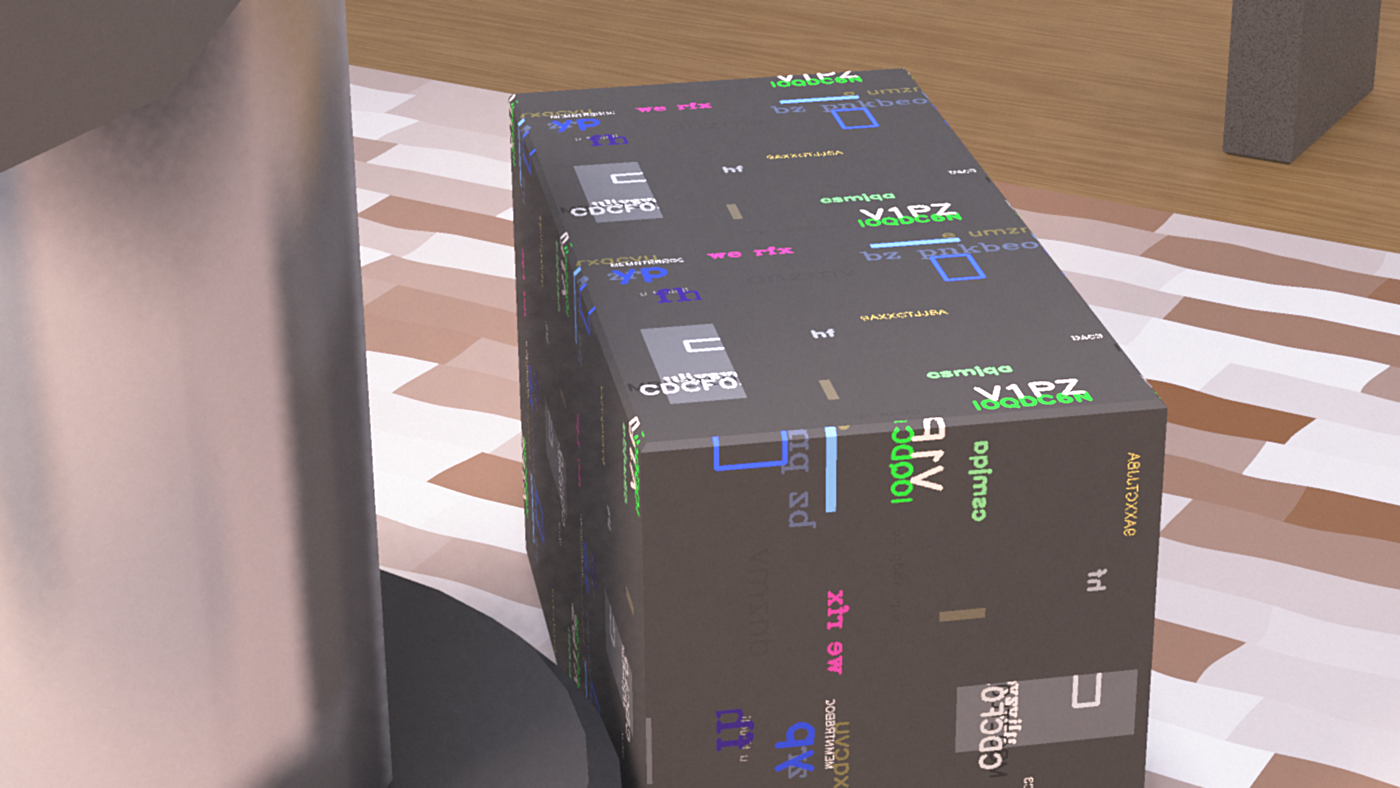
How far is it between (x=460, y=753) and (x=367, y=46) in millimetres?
2560

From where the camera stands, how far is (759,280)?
37.5 cm

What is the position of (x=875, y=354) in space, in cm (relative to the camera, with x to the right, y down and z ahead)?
(2.1, -0.5, 35.3)

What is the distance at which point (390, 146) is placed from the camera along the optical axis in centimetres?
65.2

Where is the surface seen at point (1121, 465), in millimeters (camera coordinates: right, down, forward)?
(49, 8, 342)

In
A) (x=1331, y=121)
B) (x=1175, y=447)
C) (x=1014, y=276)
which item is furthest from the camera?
(x=1331, y=121)

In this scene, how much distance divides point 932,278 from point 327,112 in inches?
3.84

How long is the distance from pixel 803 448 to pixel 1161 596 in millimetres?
141

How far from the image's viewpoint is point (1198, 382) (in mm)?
533

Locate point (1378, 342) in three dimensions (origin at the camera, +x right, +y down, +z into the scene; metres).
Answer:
(0.126, -0.010, 0.549)

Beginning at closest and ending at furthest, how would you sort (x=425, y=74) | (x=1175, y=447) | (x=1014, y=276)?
(x=1014, y=276)
(x=1175, y=447)
(x=425, y=74)

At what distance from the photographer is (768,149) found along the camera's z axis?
0.42 m

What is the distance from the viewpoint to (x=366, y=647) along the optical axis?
0.33m

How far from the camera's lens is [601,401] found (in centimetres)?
36.2

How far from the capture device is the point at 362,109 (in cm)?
67.5

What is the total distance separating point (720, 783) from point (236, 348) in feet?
0.29

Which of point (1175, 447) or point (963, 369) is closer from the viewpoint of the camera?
point (963, 369)

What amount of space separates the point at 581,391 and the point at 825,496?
5.5cm

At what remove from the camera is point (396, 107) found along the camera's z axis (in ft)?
2.22

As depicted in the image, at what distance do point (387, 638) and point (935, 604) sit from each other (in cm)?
7.5

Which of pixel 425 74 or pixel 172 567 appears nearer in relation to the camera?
pixel 172 567

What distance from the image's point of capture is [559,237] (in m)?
0.39

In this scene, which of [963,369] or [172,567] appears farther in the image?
[963,369]
